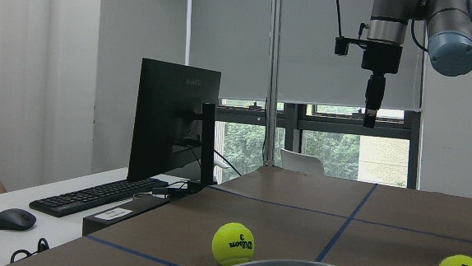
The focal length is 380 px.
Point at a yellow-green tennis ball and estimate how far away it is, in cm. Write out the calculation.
Location: (233, 241)
Edge pixels: (211, 248), (253, 239)
Apparent size = sqrt((253 - 211)^2 + (248 - 239)^2) = 43 px
Real size: about 6.7 cm
Depth = focal length * real size / apparent size = 380 * 6.7 / 43 = 59.2 cm
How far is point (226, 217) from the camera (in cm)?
84.1
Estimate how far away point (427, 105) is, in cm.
224.9
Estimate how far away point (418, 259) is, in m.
0.684
